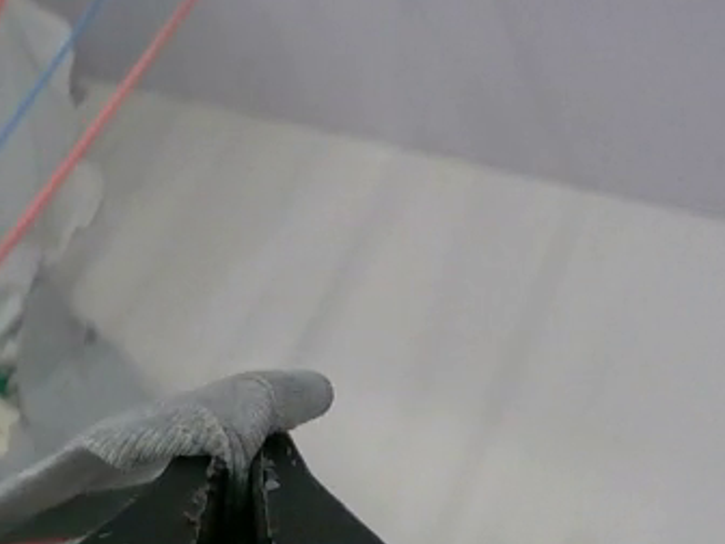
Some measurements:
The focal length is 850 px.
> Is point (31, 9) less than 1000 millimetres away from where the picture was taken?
Yes
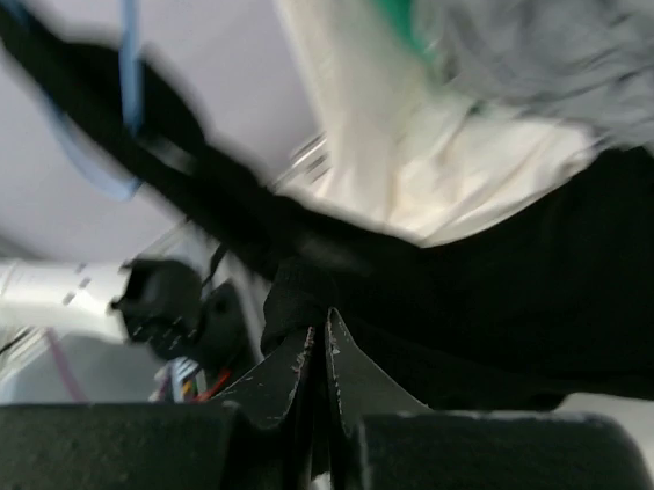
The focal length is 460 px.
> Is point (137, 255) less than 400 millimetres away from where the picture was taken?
No
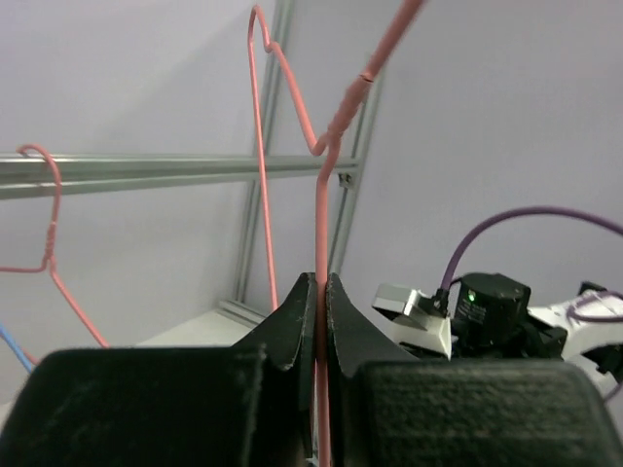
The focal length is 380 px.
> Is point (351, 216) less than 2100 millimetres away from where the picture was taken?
Yes
